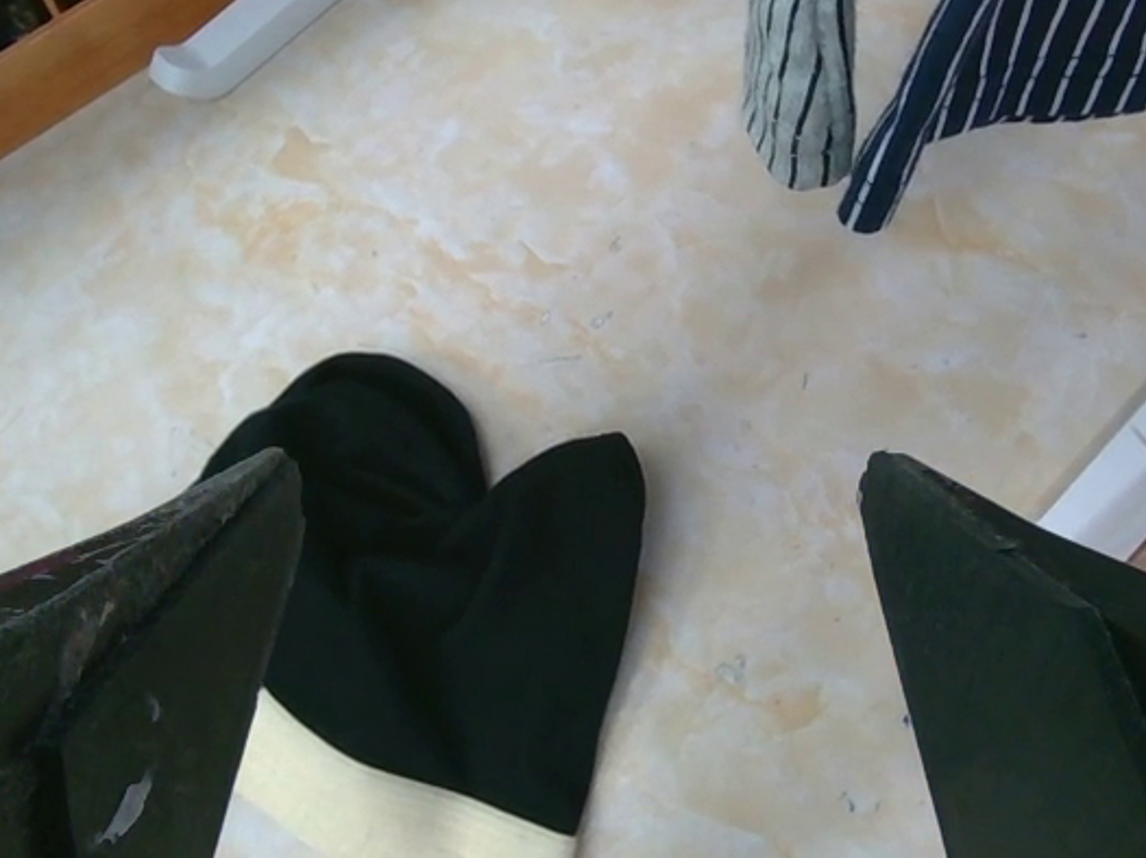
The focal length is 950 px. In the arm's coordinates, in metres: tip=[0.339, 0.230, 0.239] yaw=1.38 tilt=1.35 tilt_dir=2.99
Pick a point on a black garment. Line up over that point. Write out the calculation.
Black garment: at (447, 650)
Where the gripper would land: (680, 677)
Offset right in the picture ≈ -0.080 m
Offset up in the picture ≈ 0.007 m
Picture right, in the arm's axes = (cos(yaw), sin(yaw)) = (cos(1.38), sin(1.38)) = (0.190, 0.982)
Picture up, in the arm's axes = (-sin(yaw), cos(yaw)) = (-0.982, 0.190)
Move = offset right × picture right + offset up × picture up = -0.080 × (0.190, 0.982) + 0.007 × (-0.982, 0.190) = (-0.022, -0.077) m
Goal = tip + move = (0.339, 0.230) + (-0.022, -0.077) = (0.317, 0.153) m
Distance to move = √((-0.022)² + (-0.077)²) = 0.080 m
Lined up already (within 0.02 m)? 0.080 ≥ 0.02, so no
